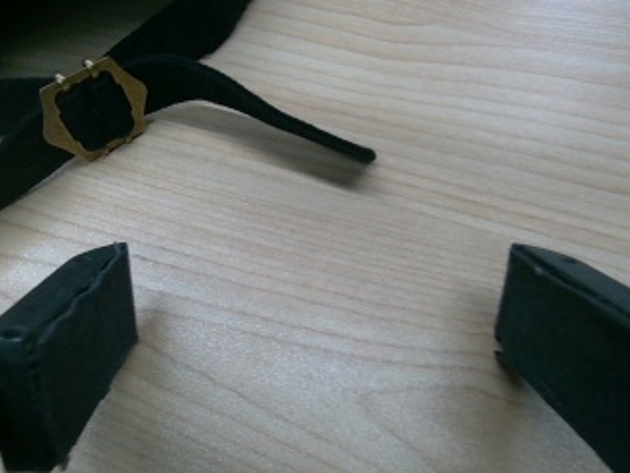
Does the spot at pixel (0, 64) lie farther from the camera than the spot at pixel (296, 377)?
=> Yes
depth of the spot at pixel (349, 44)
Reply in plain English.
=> The depth at the spot at pixel (349, 44) is 14.8 cm.
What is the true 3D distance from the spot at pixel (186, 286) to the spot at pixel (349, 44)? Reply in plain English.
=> The distance from the spot at pixel (186, 286) to the spot at pixel (349, 44) is 10.0 cm.
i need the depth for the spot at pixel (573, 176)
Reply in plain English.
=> The z-distance from the camera to the spot at pixel (573, 176) is 12.7 cm.
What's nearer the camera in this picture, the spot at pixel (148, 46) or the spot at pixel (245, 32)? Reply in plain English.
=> Of the spot at pixel (148, 46) and the spot at pixel (245, 32), the lower depth value goes to the spot at pixel (148, 46).
